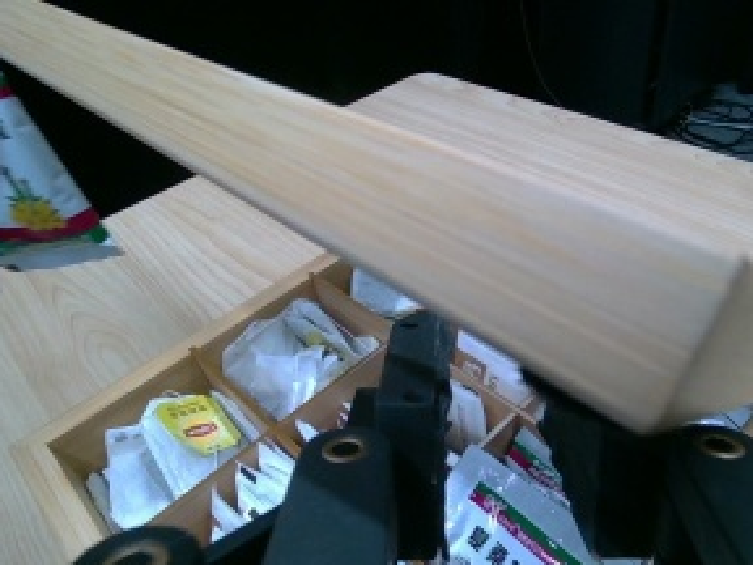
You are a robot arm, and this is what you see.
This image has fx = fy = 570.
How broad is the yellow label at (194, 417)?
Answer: 0.021 m
